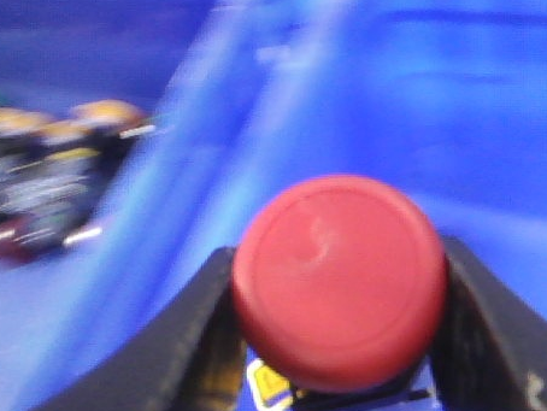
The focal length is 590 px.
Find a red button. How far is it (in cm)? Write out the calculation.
Position in the image: (341, 266)
Endpoints: (319, 179), (361, 388)
Span in pixels = √((361 − 319)² + (388 − 179)²) = 213 px
Actual span ≈ 3.5 cm
Distance = focal length × actual span ÷ span in pixels = 590 × 3.5 ÷ 213 = 9.7 cm
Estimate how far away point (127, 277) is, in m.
0.238
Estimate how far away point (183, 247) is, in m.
0.253
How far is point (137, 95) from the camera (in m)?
0.489
